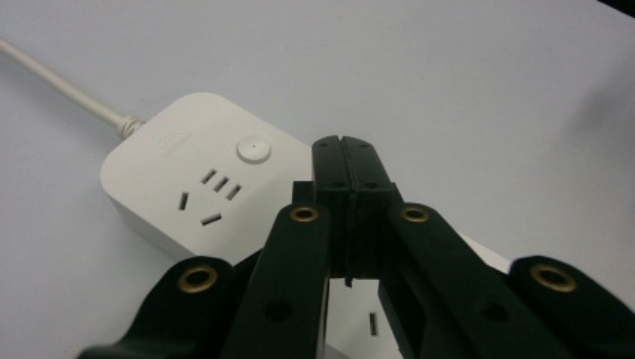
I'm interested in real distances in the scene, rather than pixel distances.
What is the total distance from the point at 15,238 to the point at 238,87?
13.5cm

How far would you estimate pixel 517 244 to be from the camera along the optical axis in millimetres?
177

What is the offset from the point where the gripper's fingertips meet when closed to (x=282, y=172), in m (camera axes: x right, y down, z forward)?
(-0.025, -0.005, 0.030)

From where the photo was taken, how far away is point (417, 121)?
216 mm

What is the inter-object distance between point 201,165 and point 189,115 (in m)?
0.03

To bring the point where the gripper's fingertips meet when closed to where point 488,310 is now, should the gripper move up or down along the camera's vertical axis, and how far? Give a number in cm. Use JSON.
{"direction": "down", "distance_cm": 2.0}

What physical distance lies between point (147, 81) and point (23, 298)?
129 mm

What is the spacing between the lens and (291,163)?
14.5 cm

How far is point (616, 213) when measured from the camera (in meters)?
0.20

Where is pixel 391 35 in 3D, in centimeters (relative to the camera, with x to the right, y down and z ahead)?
(6.0, -11.8, 26.4)

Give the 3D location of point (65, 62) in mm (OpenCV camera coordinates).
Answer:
(-155, -72, 197)

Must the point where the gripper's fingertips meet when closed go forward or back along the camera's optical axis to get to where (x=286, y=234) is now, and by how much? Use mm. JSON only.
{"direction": "back", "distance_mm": 42}

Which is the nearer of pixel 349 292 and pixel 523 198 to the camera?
pixel 349 292

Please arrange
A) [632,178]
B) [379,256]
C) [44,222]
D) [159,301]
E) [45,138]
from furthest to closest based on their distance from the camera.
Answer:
[632,178]
[45,138]
[44,222]
[379,256]
[159,301]

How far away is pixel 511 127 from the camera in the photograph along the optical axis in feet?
0.74

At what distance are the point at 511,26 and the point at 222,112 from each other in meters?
0.29

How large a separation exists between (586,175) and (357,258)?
0.694 feet

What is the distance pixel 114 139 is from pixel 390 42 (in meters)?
0.21

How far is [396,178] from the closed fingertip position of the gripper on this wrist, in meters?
0.08

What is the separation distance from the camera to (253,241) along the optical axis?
123mm

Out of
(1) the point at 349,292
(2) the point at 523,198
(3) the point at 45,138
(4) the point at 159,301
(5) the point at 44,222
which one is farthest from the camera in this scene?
(2) the point at 523,198

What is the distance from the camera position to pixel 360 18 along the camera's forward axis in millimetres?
270

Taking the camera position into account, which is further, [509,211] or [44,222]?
[509,211]

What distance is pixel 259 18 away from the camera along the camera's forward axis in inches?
9.82

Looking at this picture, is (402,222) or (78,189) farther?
(78,189)

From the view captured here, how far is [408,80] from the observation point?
23.7cm

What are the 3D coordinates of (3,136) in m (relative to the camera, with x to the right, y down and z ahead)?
(-0.161, -0.022, 0.165)
